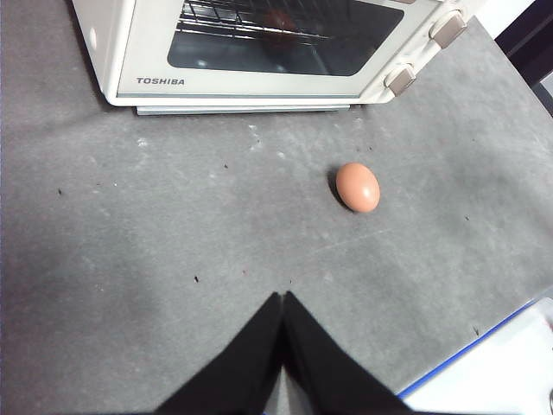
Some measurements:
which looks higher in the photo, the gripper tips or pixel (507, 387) the gripper tips
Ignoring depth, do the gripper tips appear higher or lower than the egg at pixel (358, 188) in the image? lower
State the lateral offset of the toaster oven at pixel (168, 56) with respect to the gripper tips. 9.2 centimetres left
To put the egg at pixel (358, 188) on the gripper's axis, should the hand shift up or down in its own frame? down
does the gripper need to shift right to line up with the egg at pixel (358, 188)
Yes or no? yes
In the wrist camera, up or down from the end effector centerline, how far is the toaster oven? 7.4 centimetres up
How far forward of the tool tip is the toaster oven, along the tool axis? 23.0 centimetres
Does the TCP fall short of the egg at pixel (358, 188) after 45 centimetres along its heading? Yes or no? no
